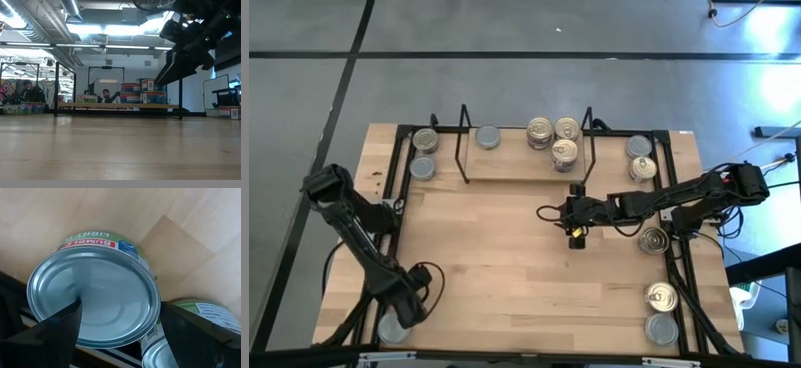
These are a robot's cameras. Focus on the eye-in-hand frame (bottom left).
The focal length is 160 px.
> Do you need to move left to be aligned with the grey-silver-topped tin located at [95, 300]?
yes
